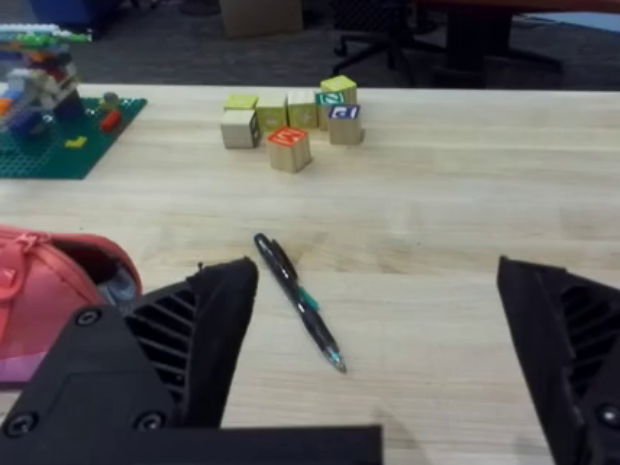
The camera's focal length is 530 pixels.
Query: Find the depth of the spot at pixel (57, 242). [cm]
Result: Roughly 33.1 cm from the viewpoint.
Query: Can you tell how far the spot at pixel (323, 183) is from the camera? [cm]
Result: About 49.3 cm from the camera.
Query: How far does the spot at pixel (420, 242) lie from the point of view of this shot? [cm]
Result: Looks like 41.8 cm.
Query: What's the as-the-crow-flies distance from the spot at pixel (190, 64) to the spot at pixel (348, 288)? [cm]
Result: About 281.3 cm, straight-line.
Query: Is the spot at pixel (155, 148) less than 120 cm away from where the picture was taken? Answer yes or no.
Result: Yes.
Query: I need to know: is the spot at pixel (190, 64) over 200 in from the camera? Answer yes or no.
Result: No.
